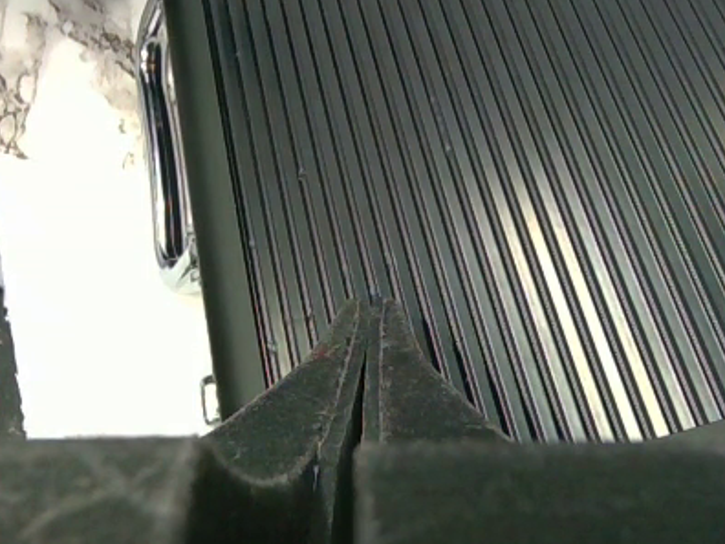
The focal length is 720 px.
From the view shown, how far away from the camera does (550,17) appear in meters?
0.174

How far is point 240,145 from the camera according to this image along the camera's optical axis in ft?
0.589

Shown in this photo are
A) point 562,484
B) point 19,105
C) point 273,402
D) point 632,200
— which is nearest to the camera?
point 562,484

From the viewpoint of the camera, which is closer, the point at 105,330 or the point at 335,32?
the point at 335,32

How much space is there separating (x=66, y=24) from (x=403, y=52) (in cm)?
17.8

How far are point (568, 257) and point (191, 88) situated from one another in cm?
10.6

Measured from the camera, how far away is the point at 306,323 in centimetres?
16.0

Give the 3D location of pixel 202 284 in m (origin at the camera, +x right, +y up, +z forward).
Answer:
(-0.038, -0.003, 0.173)

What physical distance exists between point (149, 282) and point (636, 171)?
6.38 inches

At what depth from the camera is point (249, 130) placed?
7.17 inches

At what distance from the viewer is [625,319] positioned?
0.485 ft

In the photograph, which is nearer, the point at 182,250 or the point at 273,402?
the point at 273,402

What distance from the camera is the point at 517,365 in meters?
0.150

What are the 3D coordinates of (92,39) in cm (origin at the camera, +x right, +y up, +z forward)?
(-10.8, 9.3, 28.6)

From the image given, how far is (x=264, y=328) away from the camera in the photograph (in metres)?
0.161

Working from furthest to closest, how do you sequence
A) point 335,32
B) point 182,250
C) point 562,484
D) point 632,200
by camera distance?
point 182,250
point 335,32
point 632,200
point 562,484

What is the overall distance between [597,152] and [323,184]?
0.212 ft

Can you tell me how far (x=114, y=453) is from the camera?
0.117ft

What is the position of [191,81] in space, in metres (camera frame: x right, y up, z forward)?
(-0.045, 0.050, 0.189)

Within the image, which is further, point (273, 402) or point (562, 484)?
point (273, 402)

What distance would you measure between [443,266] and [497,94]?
45 mm

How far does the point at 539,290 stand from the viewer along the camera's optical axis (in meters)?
0.154
